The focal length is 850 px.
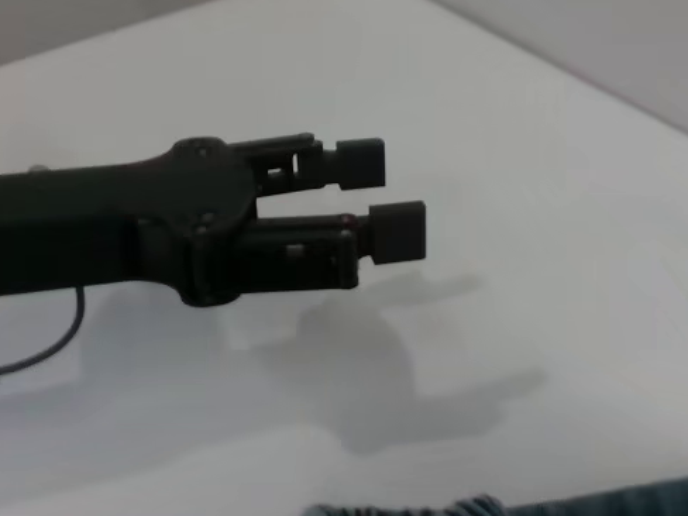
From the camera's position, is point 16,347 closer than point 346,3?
Yes

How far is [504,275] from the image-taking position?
0.378 meters

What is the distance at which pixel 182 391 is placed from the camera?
0.352 meters

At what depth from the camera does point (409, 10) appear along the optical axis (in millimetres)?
609

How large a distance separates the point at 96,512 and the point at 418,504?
11.4cm

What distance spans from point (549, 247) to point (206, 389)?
0.539ft

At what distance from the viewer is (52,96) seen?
58.6 centimetres

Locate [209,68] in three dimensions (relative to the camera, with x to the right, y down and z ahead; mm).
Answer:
(-91, -129, 585)

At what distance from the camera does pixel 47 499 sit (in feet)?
1.053

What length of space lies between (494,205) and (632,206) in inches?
2.58

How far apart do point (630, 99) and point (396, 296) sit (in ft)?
0.628

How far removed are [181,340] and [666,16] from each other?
0.907ft

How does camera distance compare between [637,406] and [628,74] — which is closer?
[637,406]

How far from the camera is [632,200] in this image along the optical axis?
403 mm

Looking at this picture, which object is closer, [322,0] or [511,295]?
[511,295]

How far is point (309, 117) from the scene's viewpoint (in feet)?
1.683

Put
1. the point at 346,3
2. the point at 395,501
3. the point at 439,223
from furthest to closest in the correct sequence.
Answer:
the point at 346,3 > the point at 439,223 > the point at 395,501

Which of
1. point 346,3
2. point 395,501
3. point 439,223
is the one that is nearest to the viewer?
point 395,501

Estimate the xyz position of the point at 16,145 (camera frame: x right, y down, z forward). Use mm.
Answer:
(-200, -69, 539)

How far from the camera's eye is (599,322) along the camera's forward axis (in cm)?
34.6

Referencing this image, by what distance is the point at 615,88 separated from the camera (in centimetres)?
47.0

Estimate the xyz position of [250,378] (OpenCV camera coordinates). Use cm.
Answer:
(-3.8, 4.9, 35.1)

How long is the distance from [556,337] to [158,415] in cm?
16.2
